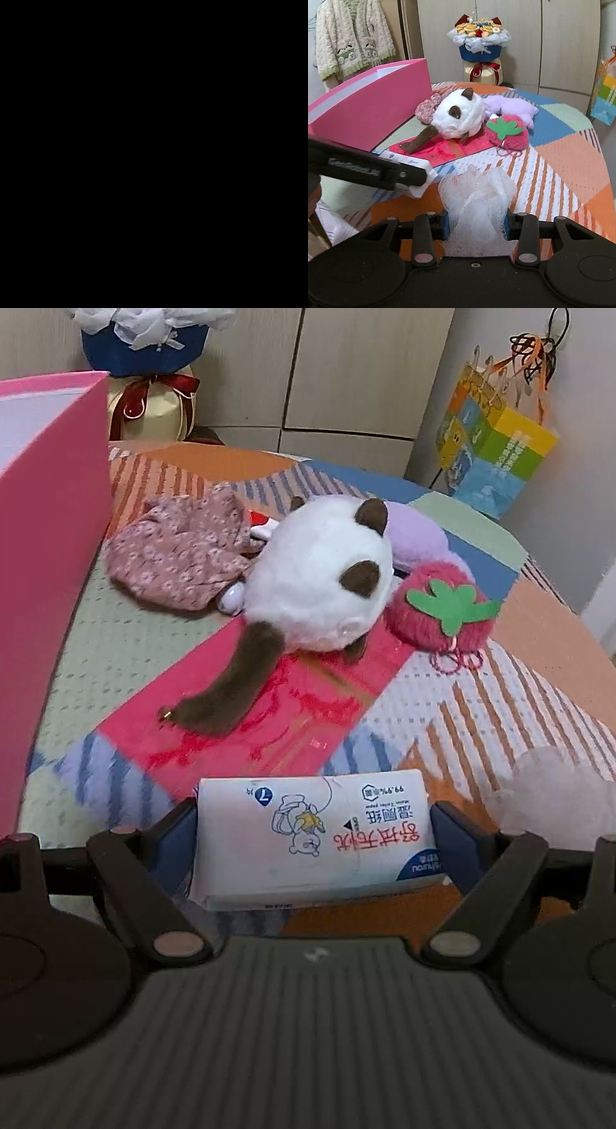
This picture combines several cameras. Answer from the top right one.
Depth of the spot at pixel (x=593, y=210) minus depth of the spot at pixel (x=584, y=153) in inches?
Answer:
-3.2 in
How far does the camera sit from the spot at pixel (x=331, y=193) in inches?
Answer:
8.7 in
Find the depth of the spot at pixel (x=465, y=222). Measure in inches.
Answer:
4.4 in
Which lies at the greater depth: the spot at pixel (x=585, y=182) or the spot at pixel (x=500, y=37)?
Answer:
the spot at pixel (x=500, y=37)
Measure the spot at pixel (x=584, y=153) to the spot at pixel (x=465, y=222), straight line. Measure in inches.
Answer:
9.7 in
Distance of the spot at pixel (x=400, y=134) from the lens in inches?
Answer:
12.9 in
